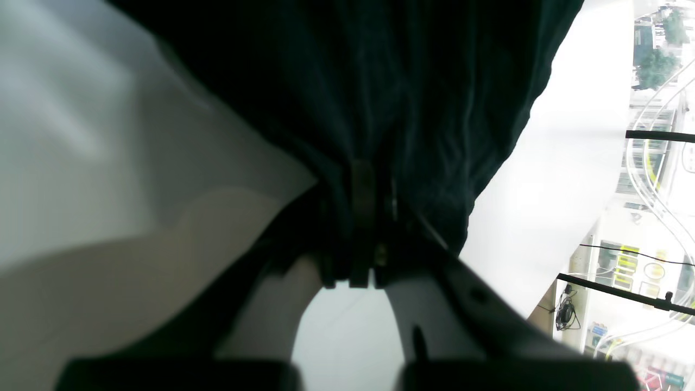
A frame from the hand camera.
Prompt: How far into the scene is the spot at x=29, y=275, counting from the camera?
Options: 261 mm | 137 mm | 497 mm | 72 mm
Response: 72 mm

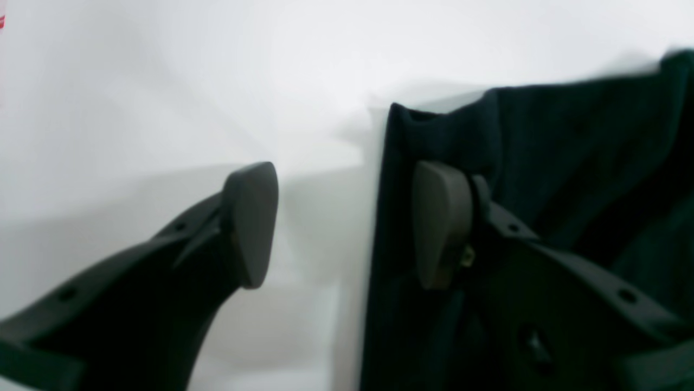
Prompt: How far into the scene is the spot at x=133, y=111, counting from the camera?
Options: 124 mm | 76 mm
Response: 124 mm

